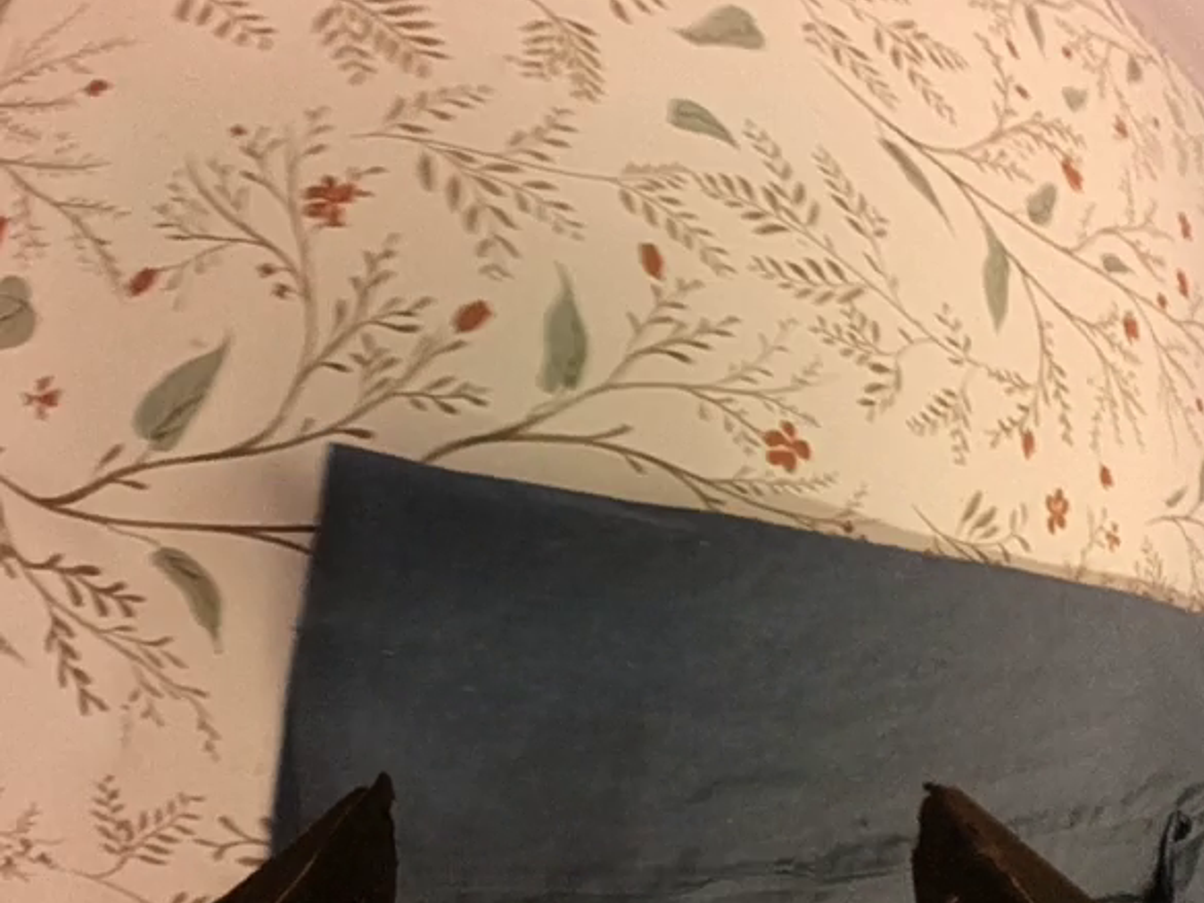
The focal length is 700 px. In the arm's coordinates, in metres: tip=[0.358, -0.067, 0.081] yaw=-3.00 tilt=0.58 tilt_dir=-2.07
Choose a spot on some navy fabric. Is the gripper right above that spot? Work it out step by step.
Navy fabric: at (655, 727)
Where the gripper would land: (541, 692)
Error right in the image: about 0.030 m
Error up in the image: about -0.013 m
Image right, in the arm's axes = (cos(yaw), sin(yaw)) = (cos(-3.00), sin(-3.00)) = (-0.990, -0.141)
Image up, in the arm's axes = (-sin(yaw), cos(yaw)) = (0.141, -0.990)
Move = error right * image right + error up * image up = 0.030 * (-0.990, -0.141) + (-0.013) * (0.141, -0.990) = (-0.032, 0.009) m
New position = tip + move = (0.358, -0.067) + (-0.032, 0.009) = (0.326, -0.058) m
Length of the move = sqrt((-0.032)^2 + 0.009^2) = 0.033 m
Lined up (within 0.02 m)? 0.033 >= 0.02, so no
